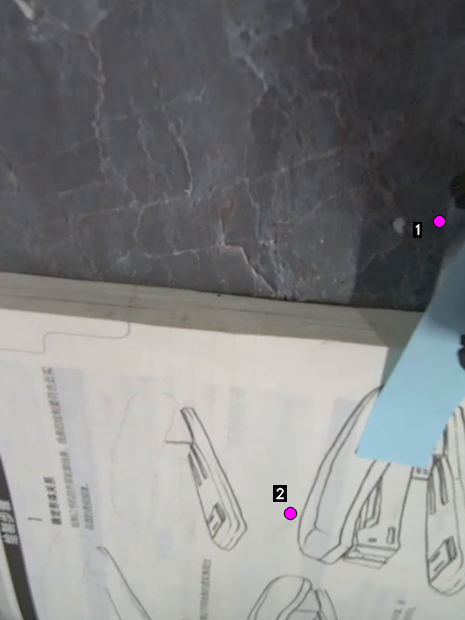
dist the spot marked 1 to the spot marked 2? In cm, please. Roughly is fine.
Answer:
10 cm
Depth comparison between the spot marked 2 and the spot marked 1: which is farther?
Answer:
The spot marked 2
